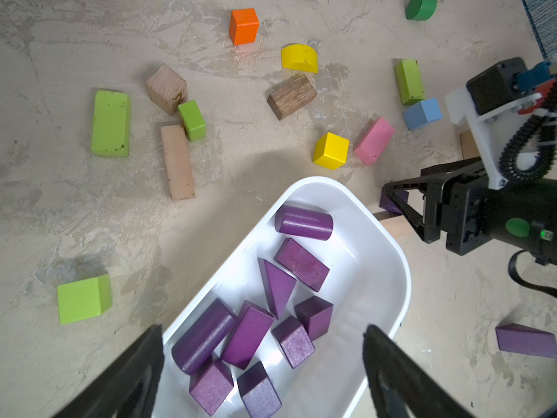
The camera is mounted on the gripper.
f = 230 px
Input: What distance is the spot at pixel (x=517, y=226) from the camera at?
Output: The spot at pixel (x=517, y=226) sits about 20.1cm away.
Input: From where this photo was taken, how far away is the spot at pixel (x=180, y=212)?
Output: 24.2cm, roughly.
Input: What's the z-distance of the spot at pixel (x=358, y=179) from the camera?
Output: Around 31.5cm.
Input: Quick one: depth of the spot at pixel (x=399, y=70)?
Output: 35.3cm.
